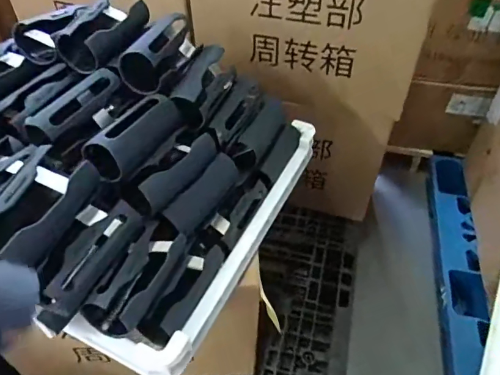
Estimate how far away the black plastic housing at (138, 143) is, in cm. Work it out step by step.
Edges: (97, 169), (174, 103)
Actual span ≈ 15.5 cm
Apparent span = √((174 − 97)² + (169 − 103)²) = 101 px
Focal length ≈ 410 px
Depth = focal length × actual span / apparent span = 410 × 15.5 / 101 = 62.9 cm
